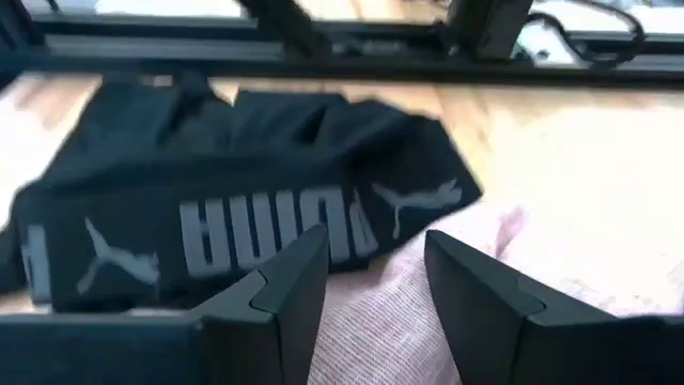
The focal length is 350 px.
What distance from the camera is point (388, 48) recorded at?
28.0 cm

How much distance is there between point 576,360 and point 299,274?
1.99 inches

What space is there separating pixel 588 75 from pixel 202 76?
309mm

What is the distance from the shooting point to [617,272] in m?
0.173

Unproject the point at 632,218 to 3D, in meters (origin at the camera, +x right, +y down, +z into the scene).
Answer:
(0.165, 0.014, 0.196)

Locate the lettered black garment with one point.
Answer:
(235, 204)

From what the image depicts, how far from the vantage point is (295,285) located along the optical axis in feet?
0.235

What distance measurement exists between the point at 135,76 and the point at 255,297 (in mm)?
262

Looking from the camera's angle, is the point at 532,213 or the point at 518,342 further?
the point at 532,213

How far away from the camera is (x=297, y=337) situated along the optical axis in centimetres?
7.9

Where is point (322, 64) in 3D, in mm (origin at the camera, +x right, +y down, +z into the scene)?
(-15, -99, 266)

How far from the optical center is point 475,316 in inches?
3.04

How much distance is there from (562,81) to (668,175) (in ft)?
0.341

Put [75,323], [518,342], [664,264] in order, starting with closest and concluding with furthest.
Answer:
[75,323]
[518,342]
[664,264]

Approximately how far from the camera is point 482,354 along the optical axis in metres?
0.074

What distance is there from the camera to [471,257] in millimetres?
85

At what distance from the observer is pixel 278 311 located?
6.1cm

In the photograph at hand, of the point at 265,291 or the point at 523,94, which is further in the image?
the point at 523,94
